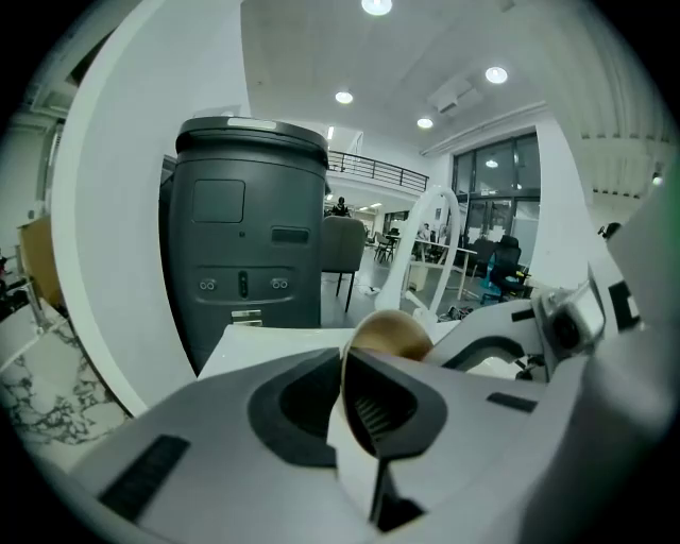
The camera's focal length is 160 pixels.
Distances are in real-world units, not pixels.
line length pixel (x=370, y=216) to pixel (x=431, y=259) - 3.40m
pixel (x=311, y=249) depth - 0.52m
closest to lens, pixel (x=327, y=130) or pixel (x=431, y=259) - pixel (x=431, y=259)
